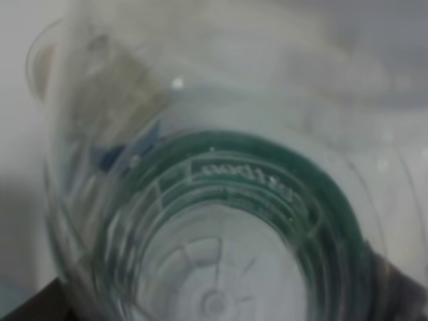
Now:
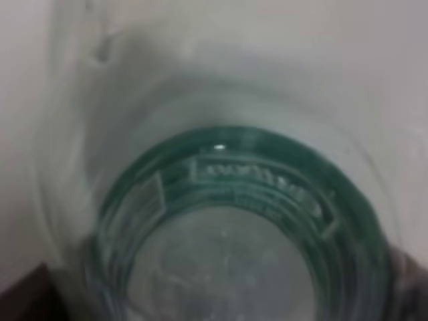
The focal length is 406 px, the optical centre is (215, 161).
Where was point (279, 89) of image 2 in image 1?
out of view
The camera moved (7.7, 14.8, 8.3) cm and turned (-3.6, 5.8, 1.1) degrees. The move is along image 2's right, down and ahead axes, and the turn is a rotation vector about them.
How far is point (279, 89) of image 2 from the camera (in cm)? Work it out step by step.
Same point in image 1: out of view, so can't triangulate
Depth by eye ≈ 24.1 cm
